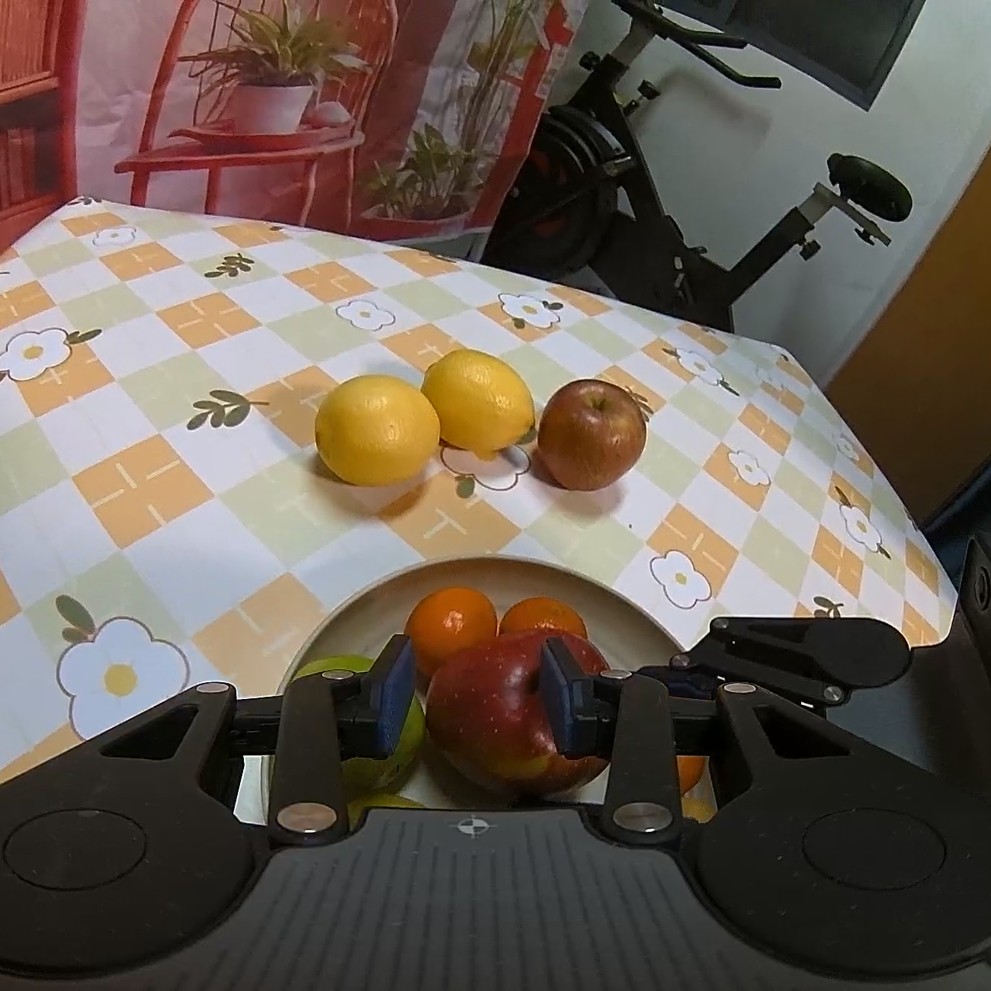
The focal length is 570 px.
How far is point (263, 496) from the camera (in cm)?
26.5
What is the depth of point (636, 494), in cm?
35.5
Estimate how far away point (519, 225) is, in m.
1.366
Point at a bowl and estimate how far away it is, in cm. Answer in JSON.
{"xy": [631, 641], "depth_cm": 25.7}
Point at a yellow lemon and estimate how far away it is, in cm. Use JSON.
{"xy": [377, 428], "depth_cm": 25.6}
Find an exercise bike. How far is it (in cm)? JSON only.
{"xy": [563, 222], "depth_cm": 130.0}
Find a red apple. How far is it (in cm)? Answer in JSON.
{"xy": [487, 720], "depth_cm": 15.8}
